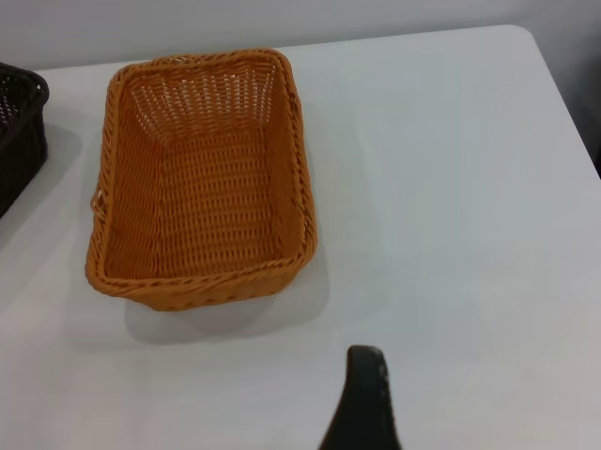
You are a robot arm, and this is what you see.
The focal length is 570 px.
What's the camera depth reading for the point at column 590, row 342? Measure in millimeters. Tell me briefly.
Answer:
Estimated at 502 millimeters.
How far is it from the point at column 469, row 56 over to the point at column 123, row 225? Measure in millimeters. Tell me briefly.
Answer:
Close to 481 millimeters.
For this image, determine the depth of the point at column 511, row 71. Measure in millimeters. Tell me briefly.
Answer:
712 millimeters or so.
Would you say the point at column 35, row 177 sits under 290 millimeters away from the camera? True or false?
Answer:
False
